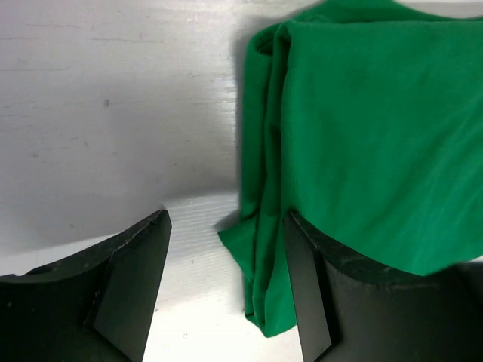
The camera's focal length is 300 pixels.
To be in line with the green cloth at [363, 96], the fingertips should slide 0.063 m to the right.
The forward distance from the fingertips along the gripper's axis to the green cloth at [363, 96] is 0.034 m.
